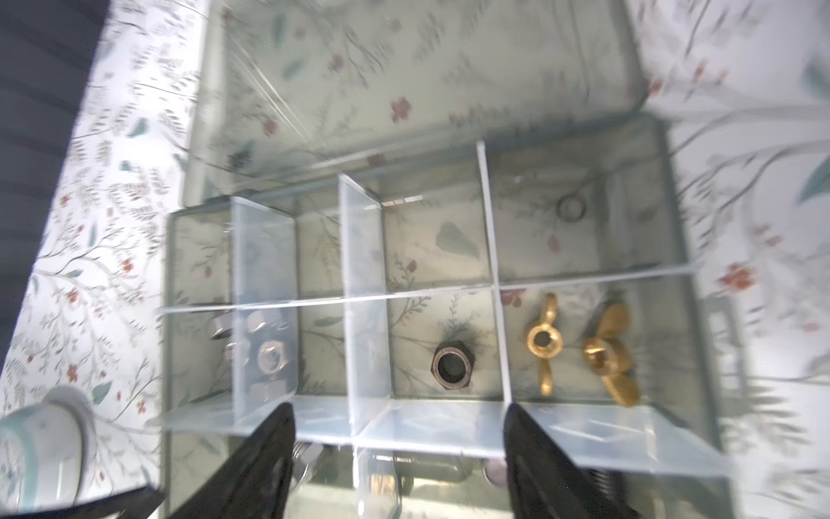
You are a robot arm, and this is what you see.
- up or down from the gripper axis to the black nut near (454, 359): down
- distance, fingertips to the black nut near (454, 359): 9.2 centimetres
